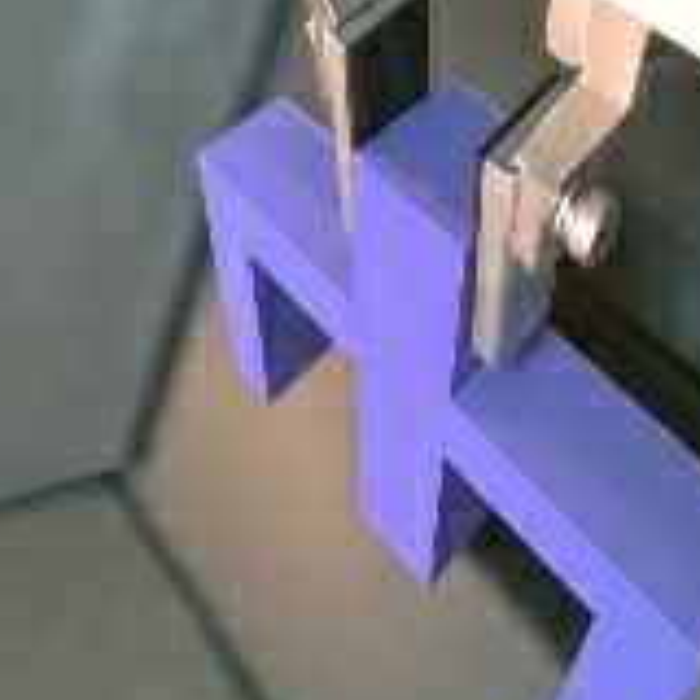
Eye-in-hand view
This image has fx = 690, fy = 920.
From the lens, the point at (365,19) is about 13.3cm away.
The picture puts the point at (234,627) at a depth of 37.7cm.
The point at (207,177) has a depth from the camera of 20.0cm.
Seen from the camera, the point at (120,225) lies at a depth of 38.0cm.
